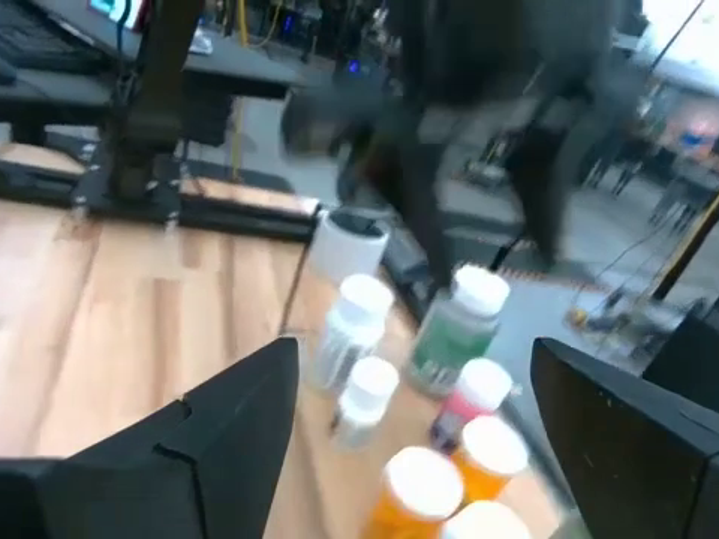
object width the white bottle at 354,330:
44mm
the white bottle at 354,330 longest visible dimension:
104mm
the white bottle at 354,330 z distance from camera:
388mm
